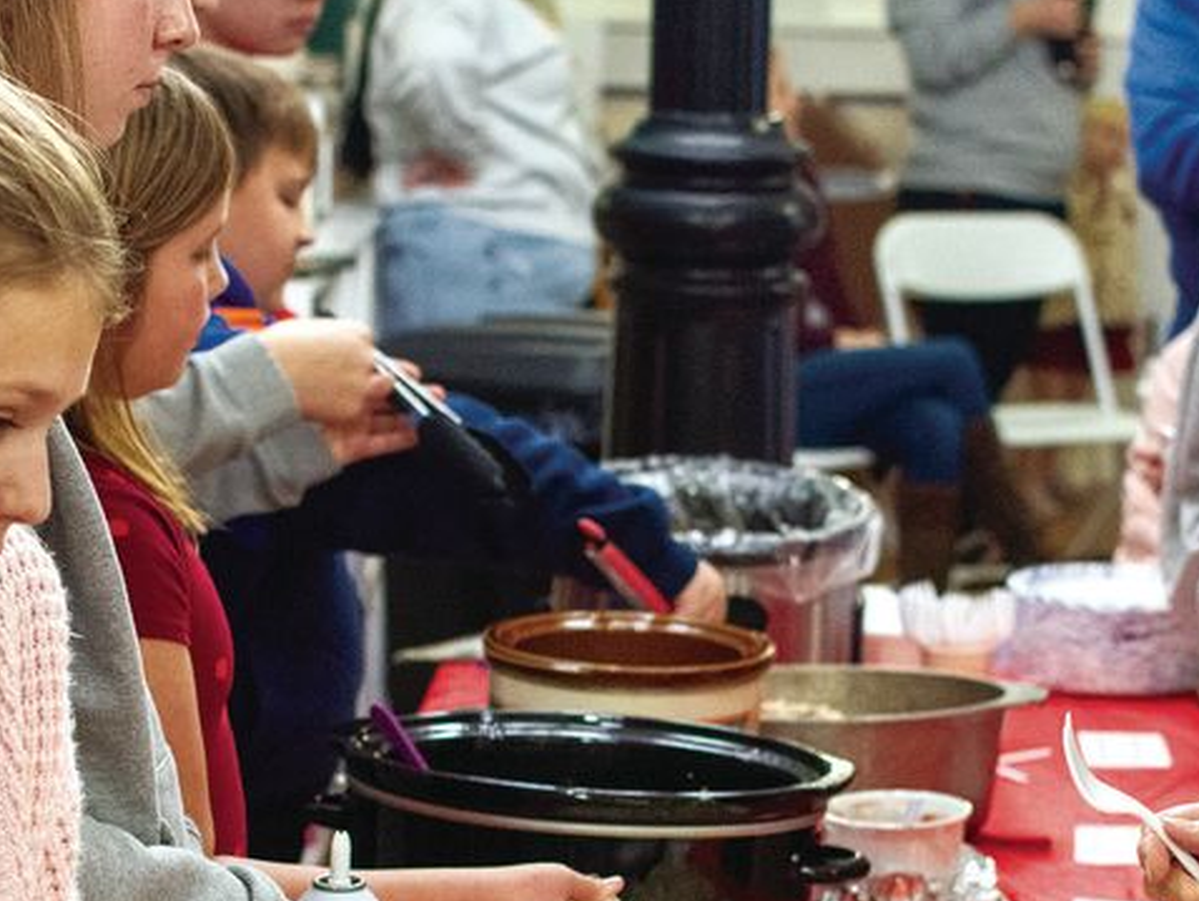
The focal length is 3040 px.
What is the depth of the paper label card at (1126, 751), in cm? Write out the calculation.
Edges: (1082, 751), (1171, 751)
True span ~ 10.9 cm
Span in pixels = 1171 - 1082 = 89 px
Distance from the camera = focal length * true span / span in pixels = 3040 * 10.9 / 89 = 372.3 cm
